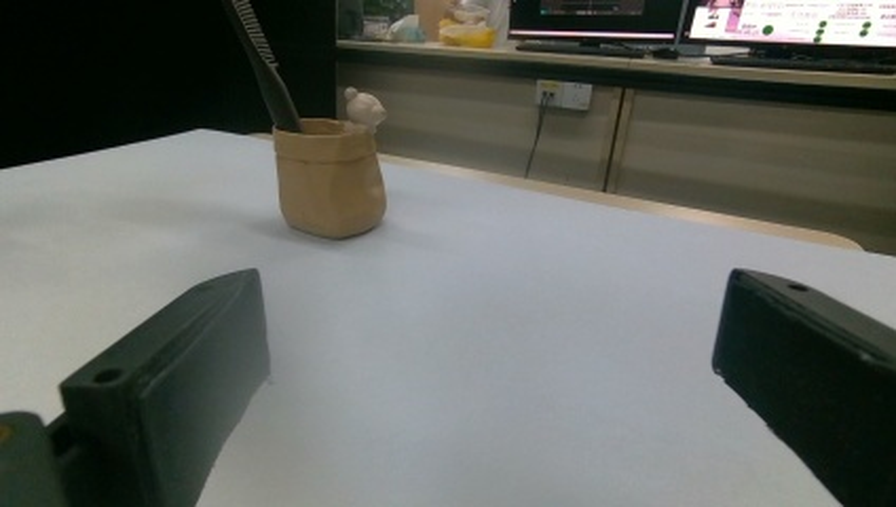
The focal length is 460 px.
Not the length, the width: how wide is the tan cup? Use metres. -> 0.076m
